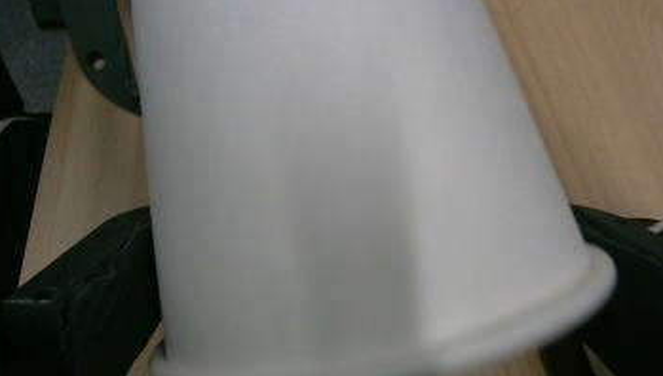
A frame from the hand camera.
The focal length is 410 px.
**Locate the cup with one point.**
x=339, y=173

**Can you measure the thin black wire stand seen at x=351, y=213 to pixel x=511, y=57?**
I don't see the thin black wire stand anywhere in the frame.

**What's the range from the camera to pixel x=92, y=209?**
I'd say 175 mm.

